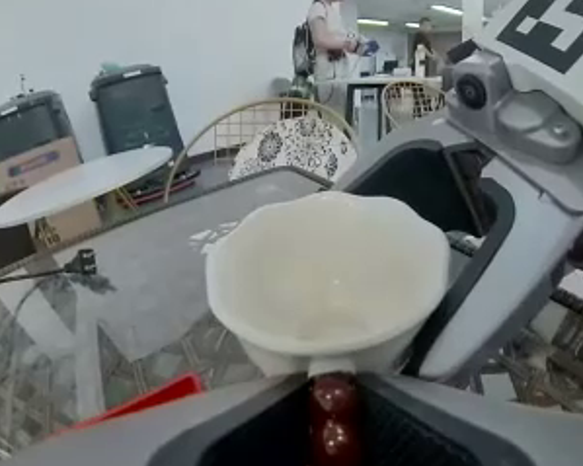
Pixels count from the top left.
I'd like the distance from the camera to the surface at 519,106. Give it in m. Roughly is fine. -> It's roughly 0.10 m from the lens.
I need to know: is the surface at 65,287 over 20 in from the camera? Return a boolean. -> false
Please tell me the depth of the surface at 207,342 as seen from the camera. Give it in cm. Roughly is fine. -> It's 21 cm away.
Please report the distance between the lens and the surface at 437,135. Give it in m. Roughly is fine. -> That's 0.14 m.
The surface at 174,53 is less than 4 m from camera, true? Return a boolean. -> true
